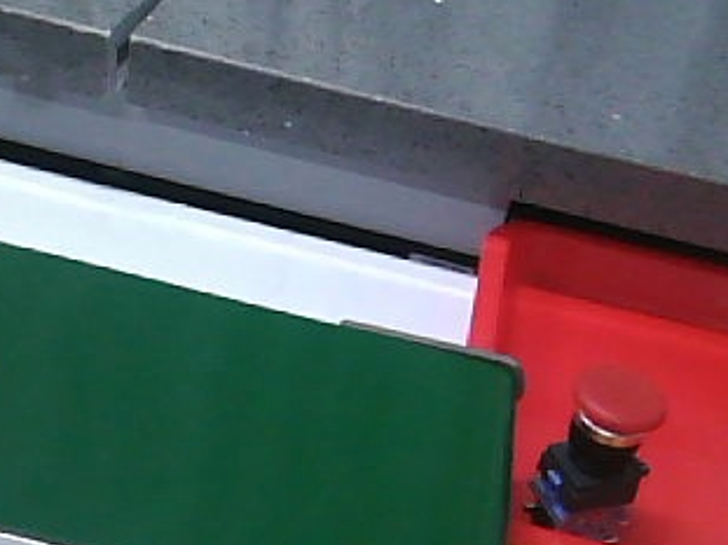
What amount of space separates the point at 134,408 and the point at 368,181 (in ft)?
0.85

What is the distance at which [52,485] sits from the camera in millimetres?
377

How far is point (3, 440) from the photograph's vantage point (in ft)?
1.28

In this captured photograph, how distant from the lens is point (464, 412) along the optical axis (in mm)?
447

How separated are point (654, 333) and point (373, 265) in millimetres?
159

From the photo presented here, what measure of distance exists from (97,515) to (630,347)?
1.126ft

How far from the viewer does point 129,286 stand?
471 mm

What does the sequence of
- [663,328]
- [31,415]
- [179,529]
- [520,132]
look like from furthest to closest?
[663,328]
[520,132]
[31,415]
[179,529]

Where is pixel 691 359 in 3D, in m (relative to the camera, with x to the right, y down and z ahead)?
(0.176, 0.047, 0.623)

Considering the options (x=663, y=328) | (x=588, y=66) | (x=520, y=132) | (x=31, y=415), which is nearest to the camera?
(x=31, y=415)

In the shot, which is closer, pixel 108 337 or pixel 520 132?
pixel 108 337

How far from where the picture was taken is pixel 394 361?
46.4 cm

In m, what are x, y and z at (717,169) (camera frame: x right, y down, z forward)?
(0.182, -0.052, 0.606)

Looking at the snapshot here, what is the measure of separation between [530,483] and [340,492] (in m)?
0.13

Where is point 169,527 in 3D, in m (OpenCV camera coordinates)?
(-0.063, 0.083, 0.371)

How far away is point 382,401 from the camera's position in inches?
17.43

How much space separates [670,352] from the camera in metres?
0.63

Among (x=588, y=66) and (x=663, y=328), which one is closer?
(x=663, y=328)

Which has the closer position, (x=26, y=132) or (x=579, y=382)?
(x=579, y=382)

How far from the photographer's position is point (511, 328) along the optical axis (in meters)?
0.61

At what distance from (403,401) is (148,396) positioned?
98 mm

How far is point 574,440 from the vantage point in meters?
0.47

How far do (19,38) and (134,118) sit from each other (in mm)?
75
